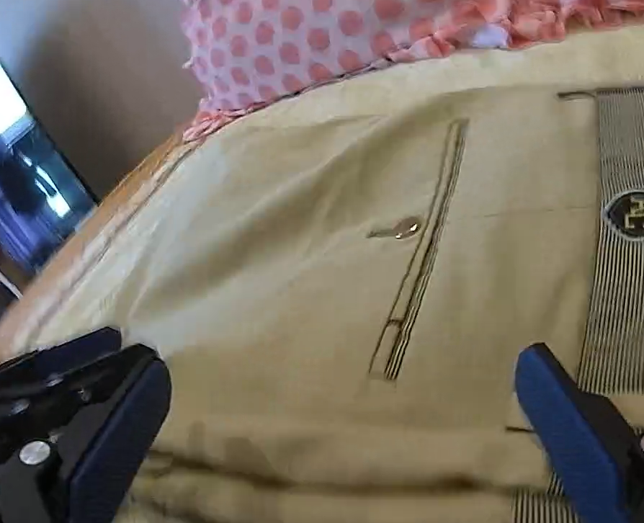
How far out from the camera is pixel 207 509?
0.434ft

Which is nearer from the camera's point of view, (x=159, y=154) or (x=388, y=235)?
(x=388, y=235)

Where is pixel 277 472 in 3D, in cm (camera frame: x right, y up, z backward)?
(-1.5, -6.7, -13.0)

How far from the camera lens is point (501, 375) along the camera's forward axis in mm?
116

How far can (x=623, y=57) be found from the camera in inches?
8.43

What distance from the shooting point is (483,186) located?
6.79 inches

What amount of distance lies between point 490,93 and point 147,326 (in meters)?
0.23

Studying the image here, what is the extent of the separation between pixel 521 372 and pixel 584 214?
6.8 cm

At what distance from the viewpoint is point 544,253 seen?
5.28 inches

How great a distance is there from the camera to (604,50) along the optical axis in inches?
9.17

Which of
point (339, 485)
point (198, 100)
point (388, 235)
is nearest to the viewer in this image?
point (339, 485)

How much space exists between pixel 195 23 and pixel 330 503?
0.58m

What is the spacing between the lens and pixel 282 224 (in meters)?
0.23

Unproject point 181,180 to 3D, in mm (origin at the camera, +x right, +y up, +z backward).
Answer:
(-151, 85, -453)

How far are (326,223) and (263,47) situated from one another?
0.35 metres

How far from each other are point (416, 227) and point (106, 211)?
53.0 centimetres

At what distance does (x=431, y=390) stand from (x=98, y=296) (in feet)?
1.01

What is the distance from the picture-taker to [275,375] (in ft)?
0.53

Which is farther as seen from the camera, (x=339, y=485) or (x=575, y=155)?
(x=575, y=155)

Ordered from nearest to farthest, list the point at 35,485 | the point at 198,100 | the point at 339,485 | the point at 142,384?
1. the point at 35,485
2. the point at 142,384
3. the point at 339,485
4. the point at 198,100

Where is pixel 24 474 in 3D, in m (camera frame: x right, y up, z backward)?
(-0.053, -0.038, -0.059)

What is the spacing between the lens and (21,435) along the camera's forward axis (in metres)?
0.12

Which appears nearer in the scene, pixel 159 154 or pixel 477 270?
pixel 477 270
